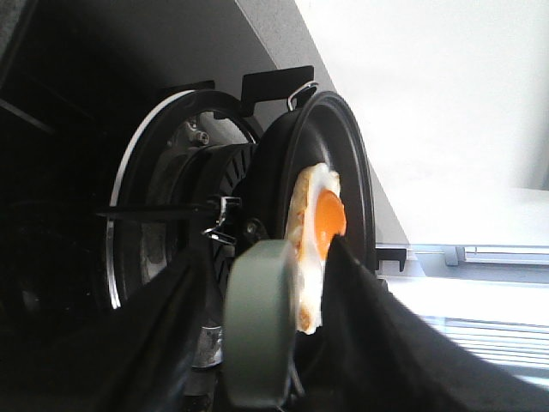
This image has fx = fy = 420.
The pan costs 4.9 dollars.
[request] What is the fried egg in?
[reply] A black pan
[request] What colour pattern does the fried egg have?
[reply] It is white with a rounded orange patch.
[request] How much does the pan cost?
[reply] The pan costs 4.9 dollars.
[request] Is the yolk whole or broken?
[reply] Whole
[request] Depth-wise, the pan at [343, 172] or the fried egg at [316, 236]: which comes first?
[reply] the fried egg
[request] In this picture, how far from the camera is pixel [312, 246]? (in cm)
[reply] about 23.4 centimetres
